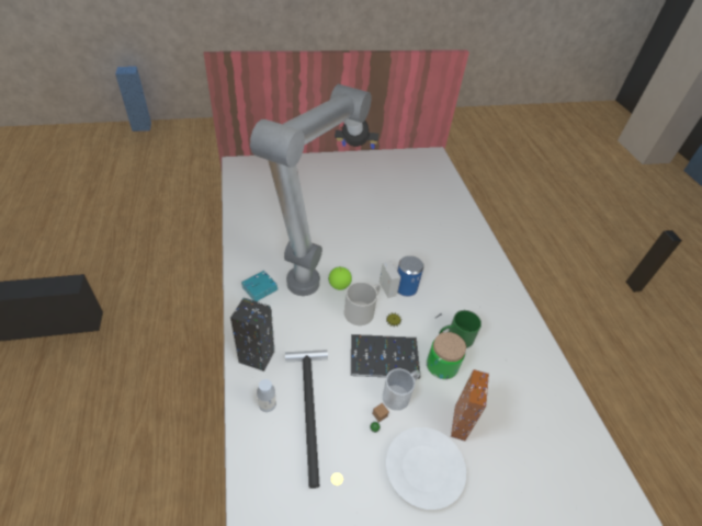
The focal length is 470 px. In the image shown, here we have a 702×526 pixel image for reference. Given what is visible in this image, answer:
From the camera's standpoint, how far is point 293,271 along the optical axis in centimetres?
136.9

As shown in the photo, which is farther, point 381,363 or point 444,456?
point 381,363

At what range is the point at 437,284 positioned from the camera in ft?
4.802

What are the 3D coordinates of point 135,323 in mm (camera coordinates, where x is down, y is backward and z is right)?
(292, -2257, -1034)

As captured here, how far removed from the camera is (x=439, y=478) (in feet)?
3.454

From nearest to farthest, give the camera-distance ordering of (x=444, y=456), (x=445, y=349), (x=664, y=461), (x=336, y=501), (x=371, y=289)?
(x=336, y=501) < (x=444, y=456) < (x=445, y=349) < (x=371, y=289) < (x=664, y=461)

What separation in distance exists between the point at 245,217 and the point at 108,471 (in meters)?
1.117

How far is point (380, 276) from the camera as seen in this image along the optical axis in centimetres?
143.3

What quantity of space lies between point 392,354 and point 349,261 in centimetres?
36.8

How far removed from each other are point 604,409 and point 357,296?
147.2cm

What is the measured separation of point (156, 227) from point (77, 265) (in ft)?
1.496

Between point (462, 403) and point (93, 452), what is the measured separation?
152.6cm

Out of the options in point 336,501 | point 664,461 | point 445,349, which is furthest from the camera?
point 664,461

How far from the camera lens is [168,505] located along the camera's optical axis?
5.650 ft

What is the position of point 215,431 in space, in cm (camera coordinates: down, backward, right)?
(68.9, -192.5, -55.5)

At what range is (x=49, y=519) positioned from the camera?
1663 mm

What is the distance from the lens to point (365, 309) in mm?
1281

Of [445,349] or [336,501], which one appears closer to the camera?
[336,501]

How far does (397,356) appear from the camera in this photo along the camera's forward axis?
125.8 centimetres

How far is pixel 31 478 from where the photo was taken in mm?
1752

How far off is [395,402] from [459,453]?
0.595 feet

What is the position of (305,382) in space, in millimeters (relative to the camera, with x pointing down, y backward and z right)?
(299, -1170, -113)

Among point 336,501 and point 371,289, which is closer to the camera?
point 336,501
